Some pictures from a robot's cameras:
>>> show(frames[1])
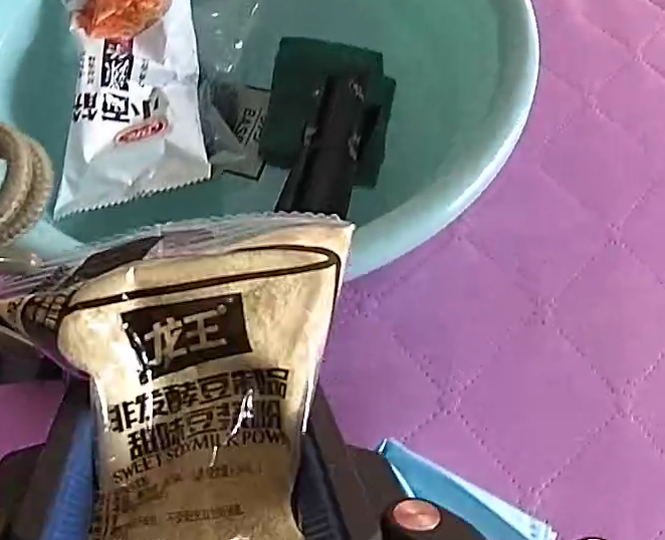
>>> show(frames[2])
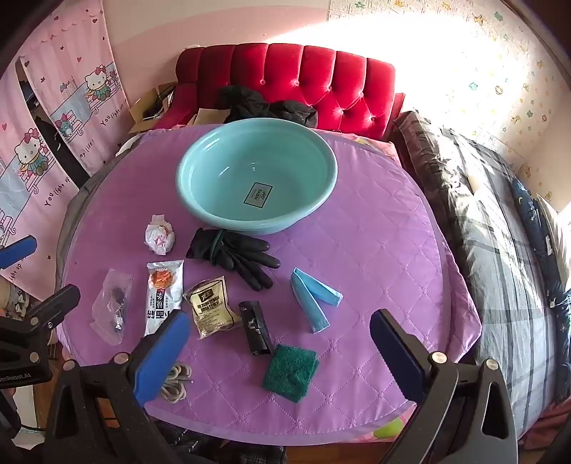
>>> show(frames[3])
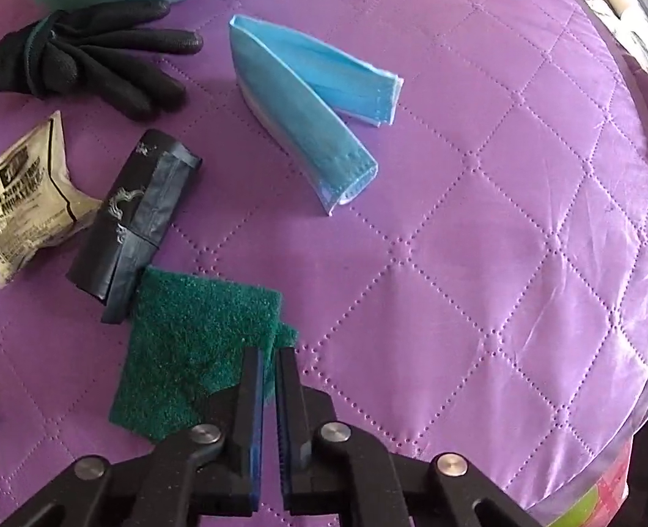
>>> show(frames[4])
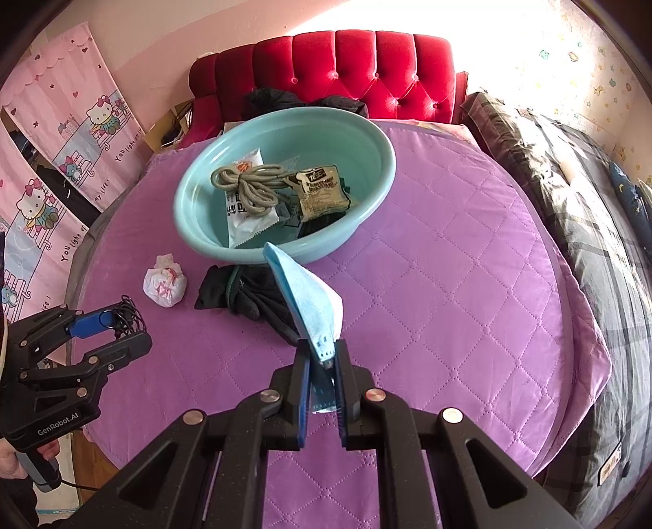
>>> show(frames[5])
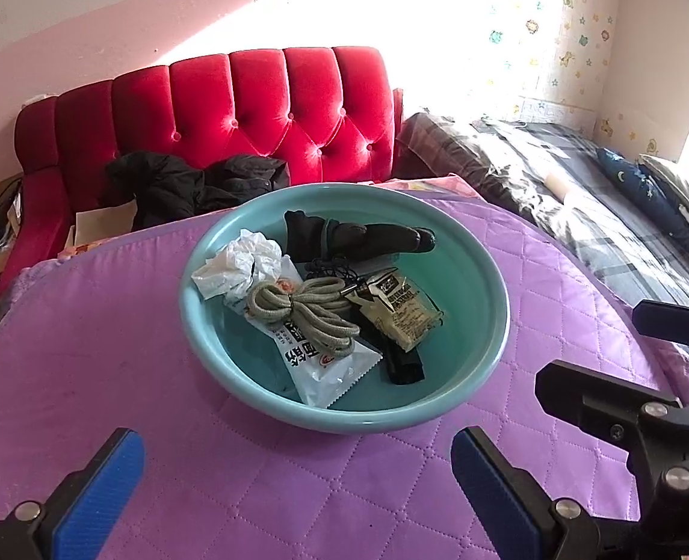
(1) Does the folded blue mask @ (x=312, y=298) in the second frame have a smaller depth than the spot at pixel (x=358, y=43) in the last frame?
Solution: yes
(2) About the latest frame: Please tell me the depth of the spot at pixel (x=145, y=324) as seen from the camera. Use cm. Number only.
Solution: 34.8
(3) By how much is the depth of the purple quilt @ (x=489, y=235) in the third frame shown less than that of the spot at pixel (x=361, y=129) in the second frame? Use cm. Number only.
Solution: 90.0
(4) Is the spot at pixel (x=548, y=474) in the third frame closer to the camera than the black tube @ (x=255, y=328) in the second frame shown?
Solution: yes
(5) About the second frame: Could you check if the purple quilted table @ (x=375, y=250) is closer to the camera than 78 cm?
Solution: yes
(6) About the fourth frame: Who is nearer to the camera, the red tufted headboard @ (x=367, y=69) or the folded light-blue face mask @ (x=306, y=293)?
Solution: folded light-blue face mask
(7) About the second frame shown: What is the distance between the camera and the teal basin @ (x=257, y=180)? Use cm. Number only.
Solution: 43.5
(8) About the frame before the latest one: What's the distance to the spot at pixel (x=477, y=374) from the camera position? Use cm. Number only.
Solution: 21.1
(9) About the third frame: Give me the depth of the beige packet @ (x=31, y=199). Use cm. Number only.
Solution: 14.7
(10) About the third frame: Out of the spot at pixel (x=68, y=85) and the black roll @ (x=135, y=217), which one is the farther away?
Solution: spot at pixel (x=68, y=85)
